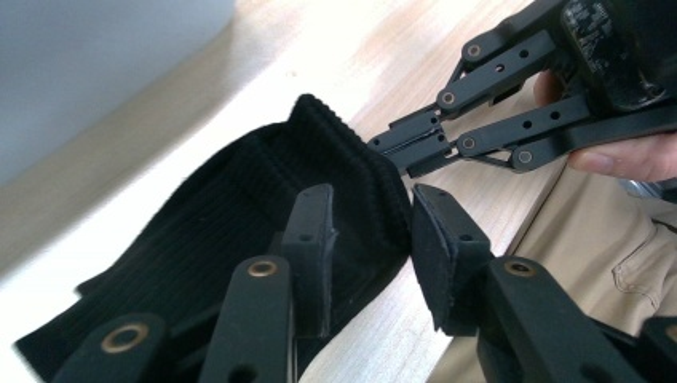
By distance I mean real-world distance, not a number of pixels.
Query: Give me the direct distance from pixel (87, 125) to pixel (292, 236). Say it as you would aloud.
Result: Five inches
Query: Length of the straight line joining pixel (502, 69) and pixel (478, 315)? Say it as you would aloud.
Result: Five inches
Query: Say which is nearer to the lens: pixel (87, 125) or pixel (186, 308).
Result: Pixel (186, 308)
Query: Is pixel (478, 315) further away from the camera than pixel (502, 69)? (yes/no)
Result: No
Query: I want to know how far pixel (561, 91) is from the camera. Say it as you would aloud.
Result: Six inches
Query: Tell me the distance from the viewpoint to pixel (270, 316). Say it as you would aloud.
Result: Two inches
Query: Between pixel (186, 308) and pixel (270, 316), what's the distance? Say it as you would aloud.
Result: Three inches
